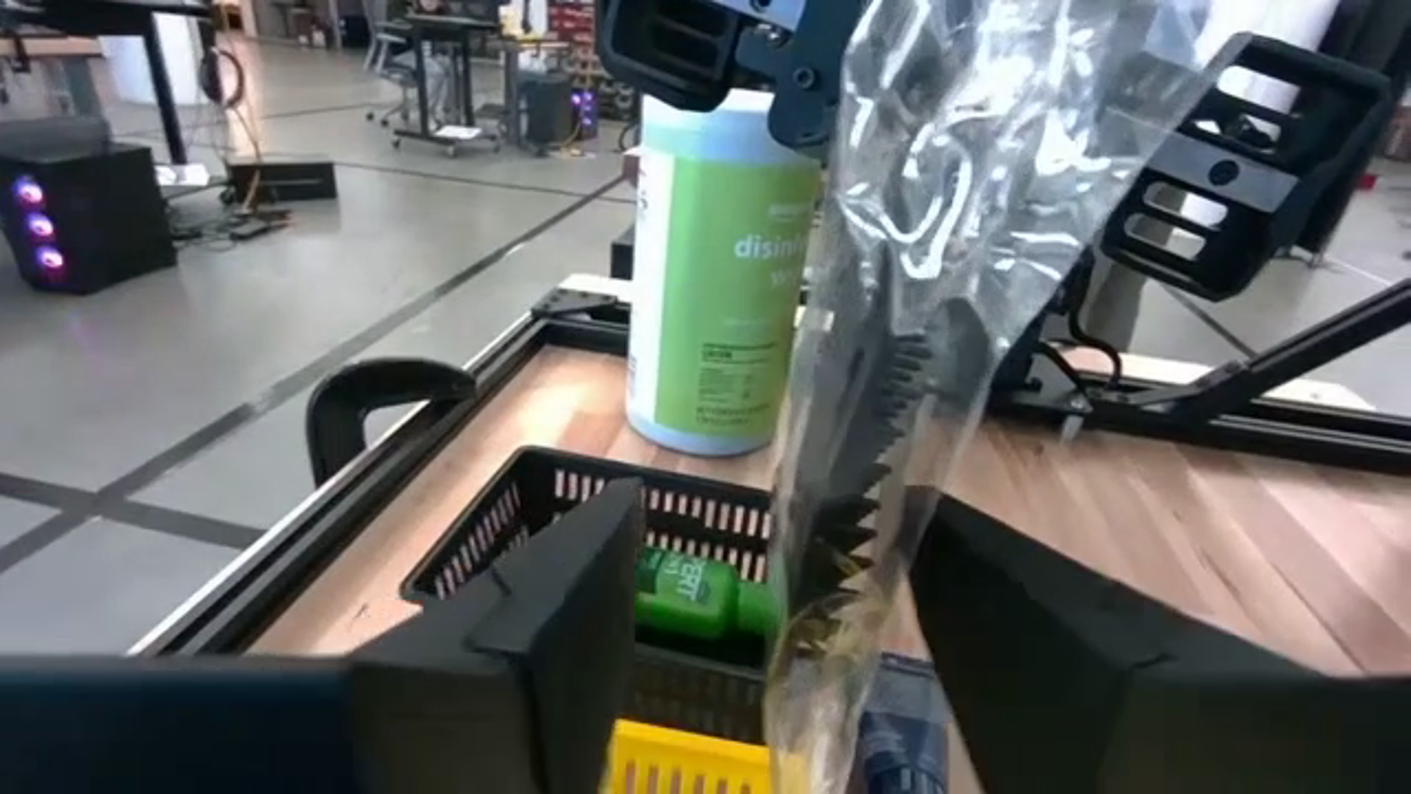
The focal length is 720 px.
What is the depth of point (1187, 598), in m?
0.376
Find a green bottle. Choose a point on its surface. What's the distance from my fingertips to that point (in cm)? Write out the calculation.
Where the fingertips would meet: pixel (776, 527), depth ≈ 11.0 cm
Green bottle: pixel (697, 603), depth ≈ 30.8 cm
Ahead = object depth - fingertip depth = 30.8 - 11.0 = 19.8 cm
Right of the fingertips ≈ -1.5 cm
Down from the fingertips ≈ 6.7 cm
Distance = √(ahead² + right² + down²) = √(19.8² + (-1.5)² + 6.7²) = 21.0 cm
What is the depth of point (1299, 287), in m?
3.776
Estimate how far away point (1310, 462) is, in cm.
52.5
